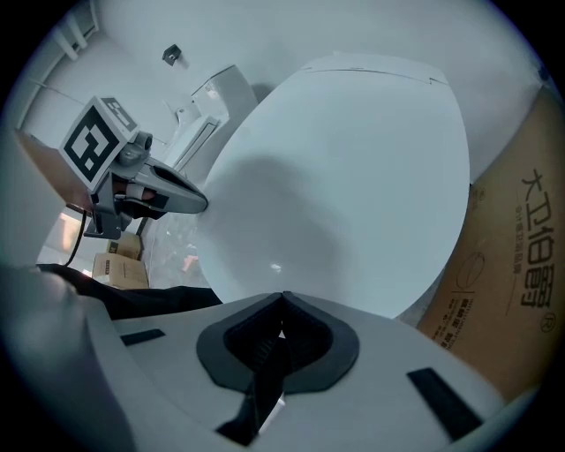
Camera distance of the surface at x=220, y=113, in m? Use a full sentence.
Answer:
The depth of the surface at x=220, y=113 is 0.556 m.
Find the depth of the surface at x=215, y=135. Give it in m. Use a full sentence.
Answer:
The surface at x=215, y=135 lies at roughly 0.557 m from the camera.
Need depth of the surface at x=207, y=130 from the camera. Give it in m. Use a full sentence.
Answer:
From the lens, the surface at x=207, y=130 is about 0.528 m away.
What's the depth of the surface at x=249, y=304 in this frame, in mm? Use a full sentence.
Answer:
From the lens, the surface at x=249, y=304 is about 84 mm away.
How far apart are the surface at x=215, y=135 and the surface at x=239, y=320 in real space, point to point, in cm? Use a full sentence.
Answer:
Measured point to point, the surface at x=215, y=135 and the surface at x=239, y=320 are 78.7 cm apart.
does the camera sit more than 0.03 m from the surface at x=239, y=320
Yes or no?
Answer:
Yes
